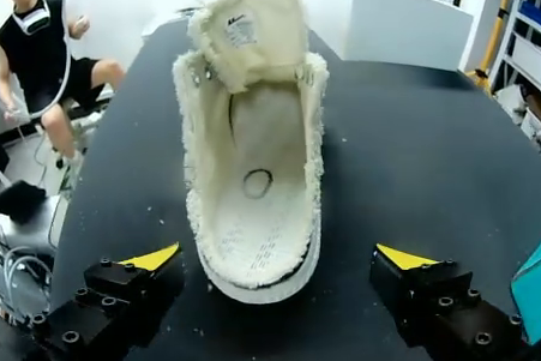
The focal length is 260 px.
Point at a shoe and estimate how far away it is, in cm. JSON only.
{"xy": [251, 83], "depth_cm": 21.4}
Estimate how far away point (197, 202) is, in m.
0.133
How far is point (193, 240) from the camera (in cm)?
16.9
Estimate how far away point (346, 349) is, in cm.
11.9
